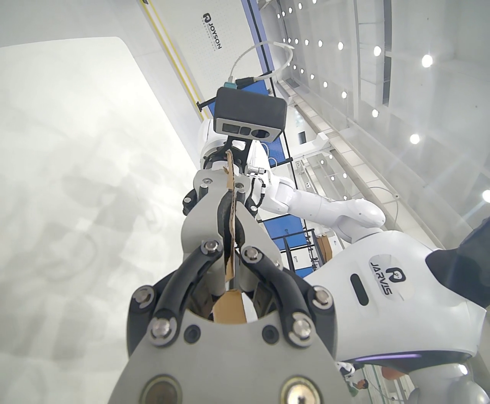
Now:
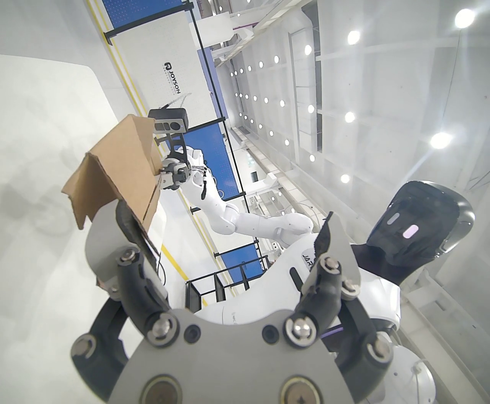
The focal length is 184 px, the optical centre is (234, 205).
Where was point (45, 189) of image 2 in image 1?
[86, 200]
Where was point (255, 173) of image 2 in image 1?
[303, 133]
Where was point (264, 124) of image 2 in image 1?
[316, 74]
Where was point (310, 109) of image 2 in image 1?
[376, 51]
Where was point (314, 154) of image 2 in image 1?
[377, 109]
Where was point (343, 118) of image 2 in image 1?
[418, 62]
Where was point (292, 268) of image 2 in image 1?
[354, 275]
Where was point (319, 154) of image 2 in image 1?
[385, 108]
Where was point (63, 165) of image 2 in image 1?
[102, 167]
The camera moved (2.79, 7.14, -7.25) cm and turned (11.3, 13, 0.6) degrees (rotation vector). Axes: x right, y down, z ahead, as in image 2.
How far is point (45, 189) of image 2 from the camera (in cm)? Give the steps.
Same point in image 1: (86, 200)
Lens distortion: too large to triangulate
Estimated depth ~ 28.9 cm
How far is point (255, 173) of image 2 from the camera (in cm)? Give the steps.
Same point in image 1: (303, 133)
Lens distortion: small
Corrected for the turn = (303, 133) rotated by (-11.3, -13, -0.6) degrees = (255, 175)
Shift in y = 175 - 173 = 2 px, too small to triangulate
Estimated depth ~ 611.2 cm
